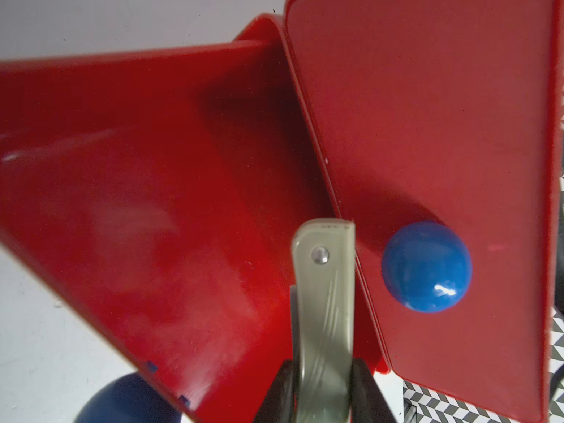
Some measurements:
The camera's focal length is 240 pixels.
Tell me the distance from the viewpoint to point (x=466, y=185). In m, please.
0.078 m
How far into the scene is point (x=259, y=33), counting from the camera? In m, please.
0.099 m
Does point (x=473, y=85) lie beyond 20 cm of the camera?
no
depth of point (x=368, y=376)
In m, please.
0.075 m
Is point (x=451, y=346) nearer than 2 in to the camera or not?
no
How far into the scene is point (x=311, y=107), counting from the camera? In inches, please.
3.8 in
